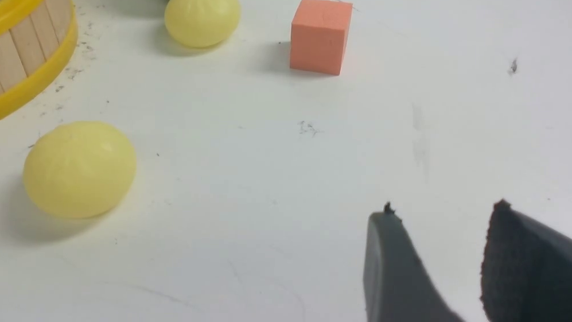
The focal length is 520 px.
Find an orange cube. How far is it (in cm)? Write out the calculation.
Pixel: (321, 22)
Edges: (313, 71), (324, 0)
Span in the image = √((324 − 313)² + (71 − 0)²) = 72 px
True span ≈ 4.6 cm
Distance = focal length × true span / span in the image = 520 × 4.6 / 72 = 33.2 cm
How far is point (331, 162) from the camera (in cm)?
28.8
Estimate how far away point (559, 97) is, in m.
0.318
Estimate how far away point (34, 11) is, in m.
0.315
